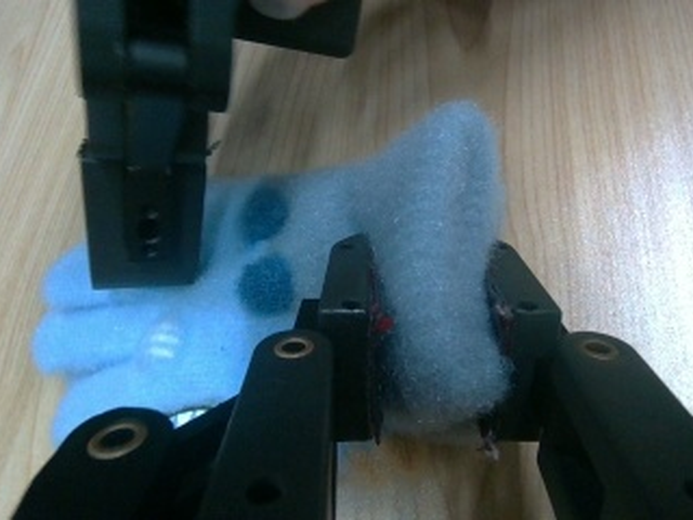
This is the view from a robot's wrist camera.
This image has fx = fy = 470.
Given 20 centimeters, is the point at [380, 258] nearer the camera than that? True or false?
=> True
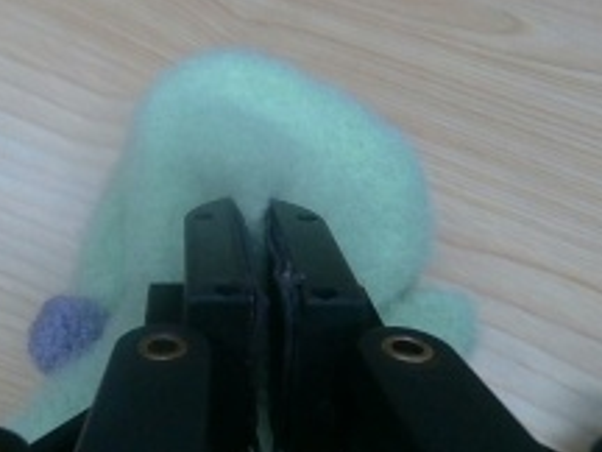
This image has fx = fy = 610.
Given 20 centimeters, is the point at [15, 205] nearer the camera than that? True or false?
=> True
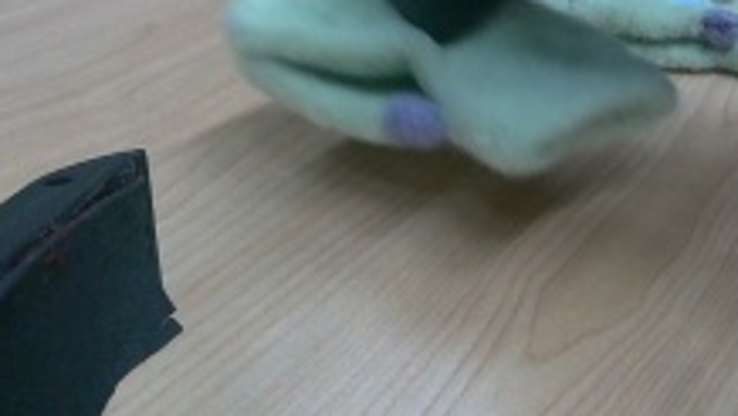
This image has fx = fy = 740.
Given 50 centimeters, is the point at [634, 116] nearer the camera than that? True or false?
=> True
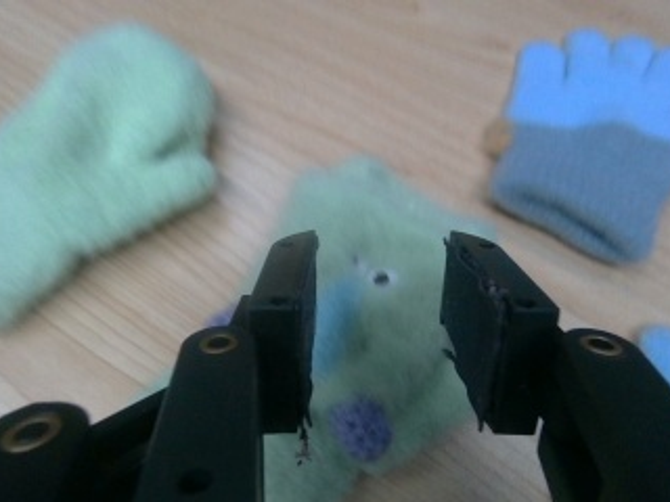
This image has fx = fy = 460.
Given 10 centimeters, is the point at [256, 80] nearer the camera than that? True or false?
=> False
